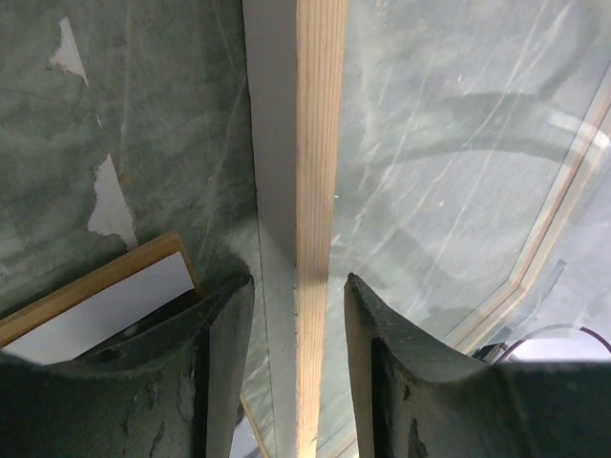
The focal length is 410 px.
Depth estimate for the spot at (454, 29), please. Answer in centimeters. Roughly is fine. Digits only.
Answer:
16
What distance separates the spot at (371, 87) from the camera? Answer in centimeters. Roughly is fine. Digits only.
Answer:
14
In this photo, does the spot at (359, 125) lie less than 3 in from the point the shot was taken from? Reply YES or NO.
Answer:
NO
